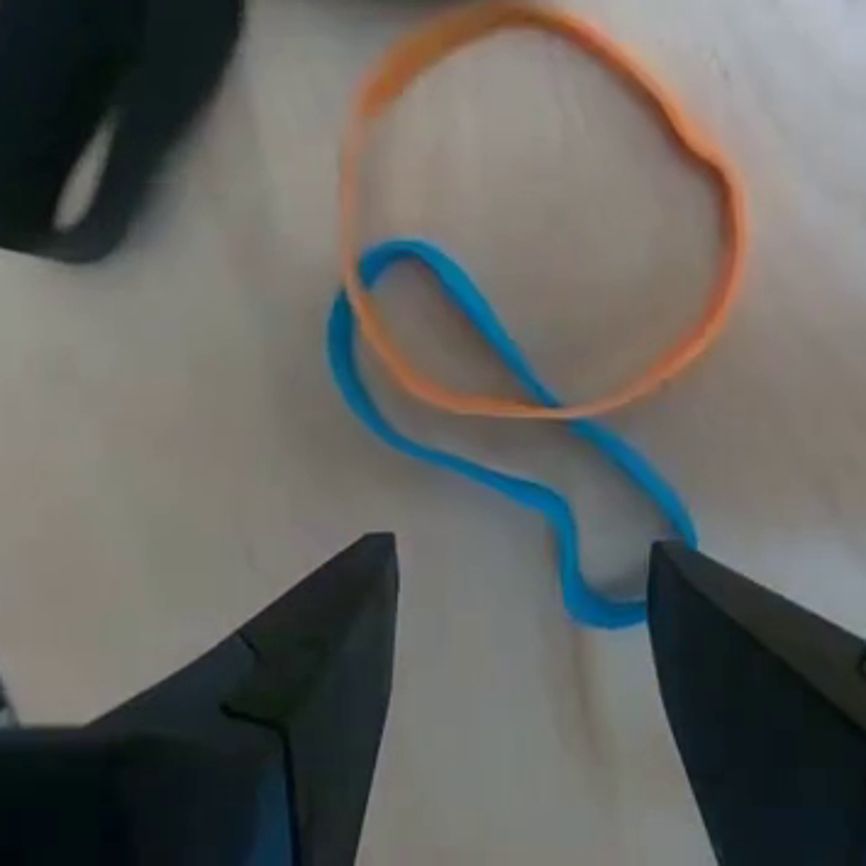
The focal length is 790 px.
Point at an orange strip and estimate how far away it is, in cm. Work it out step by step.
Position in the image: (464, 25)
Edges: (340, 209), (745, 209)
Size in pixels = 745 − 340 = 405 px
Real size ≈ 5.9 cm
Distance from the camera = focal length × real size ÷ size in pixels = 790 × 5.9 ÷ 405 = 11.5 cm
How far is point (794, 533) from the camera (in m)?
0.122
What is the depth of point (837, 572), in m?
0.122
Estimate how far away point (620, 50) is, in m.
0.109
